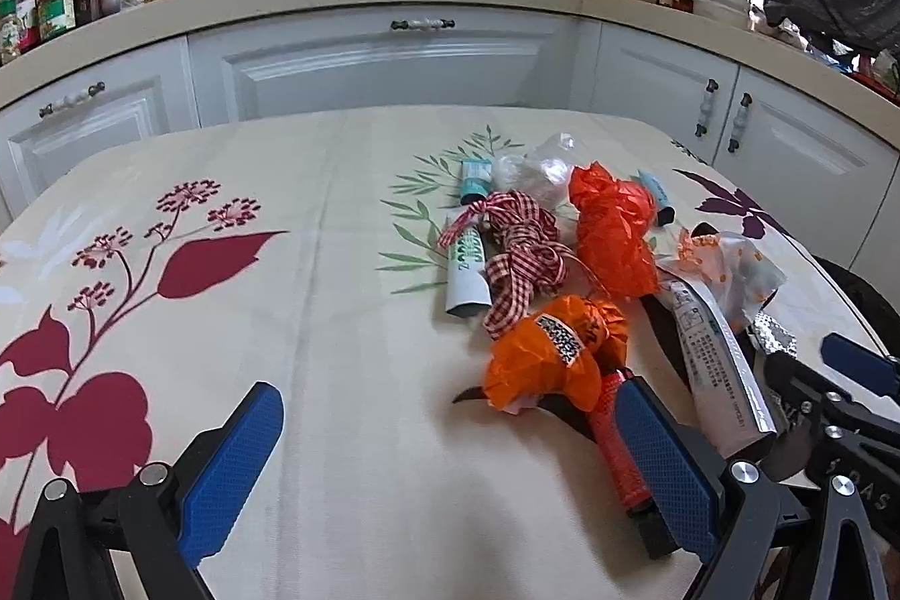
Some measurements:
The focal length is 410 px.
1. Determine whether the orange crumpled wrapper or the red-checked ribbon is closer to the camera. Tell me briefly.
It looks like the orange crumpled wrapper is nearer.
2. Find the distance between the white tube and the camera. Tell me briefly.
I'd estimate 14.1 cm.
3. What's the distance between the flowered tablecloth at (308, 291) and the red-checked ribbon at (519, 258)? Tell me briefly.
Just about 10.7 cm.
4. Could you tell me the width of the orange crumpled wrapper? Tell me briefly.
3.4 cm wide.
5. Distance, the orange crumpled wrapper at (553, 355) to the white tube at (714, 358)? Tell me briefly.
Looks like 7.4 cm.
